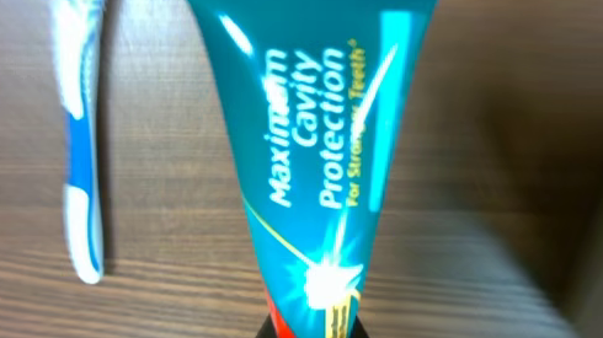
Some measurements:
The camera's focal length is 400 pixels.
[request] As seen in the photo, which lies farther from the camera: the spot at pixel <501, 17> or the spot at pixel <17, 226>?
[reply] the spot at pixel <17, 226>
[request] Find the distance between the spot at pixel <585, 221> and the camera. Measure in meters.
[reply] around 0.170 meters
[request] How far does the camera sit from the spot at pixel <459, 255> (meters)?
[reply] around 0.177 meters
[request] Report the point-to-point distance between the spot at pixel <122, 212> and the spot at pixel <27, 180>. Measure in meters.
[reply] around 0.039 meters
[request] what is distance of the spot at pixel <27, 180> to the camera
Measure in meters.
[reply] around 0.167 meters
[request] Camera-to-spot at pixel <441, 316> range (meters)?
[reply] around 0.191 meters
[request] What distance is the spot at pixel <122, 212> from the camera at (meters)?
[reply] around 0.172 meters
